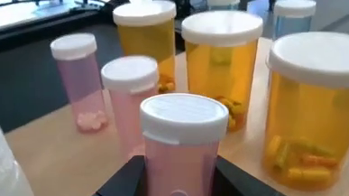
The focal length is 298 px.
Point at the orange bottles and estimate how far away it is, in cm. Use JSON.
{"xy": [315, 108], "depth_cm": 12.7}
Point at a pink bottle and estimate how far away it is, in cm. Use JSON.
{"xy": [179, 163], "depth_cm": 8.6}
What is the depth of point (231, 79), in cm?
17.4
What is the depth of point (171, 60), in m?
0.235
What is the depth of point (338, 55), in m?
0.123
